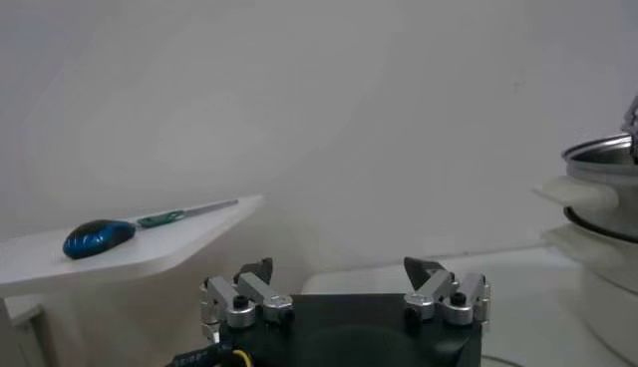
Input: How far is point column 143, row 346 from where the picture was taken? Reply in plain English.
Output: The estimated depth of point column 143, row 346 from the camera is 81.8 cm.
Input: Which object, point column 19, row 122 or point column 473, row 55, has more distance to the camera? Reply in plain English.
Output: Between point column 473, row 55 and point column 19, row 122, the one that lies farther from the camera is point column 19, row 122.
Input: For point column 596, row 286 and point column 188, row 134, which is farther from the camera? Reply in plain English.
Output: Of the two, point column 596, row 286 and point column 188, row 134, the farther is point column 188, row 134.
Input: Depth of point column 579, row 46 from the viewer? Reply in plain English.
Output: Point column 579, row 46 sits 58.4 cm from the camera.
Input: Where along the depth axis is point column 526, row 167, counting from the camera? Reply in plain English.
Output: The depth of point column 526, row 167 is 63.3 cm.
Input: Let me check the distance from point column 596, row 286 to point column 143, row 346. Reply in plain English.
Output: A string stretched from point column 596, row 286 to point column 143, row 346 would measure 93.2 cm.
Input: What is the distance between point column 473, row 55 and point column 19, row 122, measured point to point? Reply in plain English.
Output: The distance of point column 473, row 55 from point column 19, row 122 is about 95.5 cm.
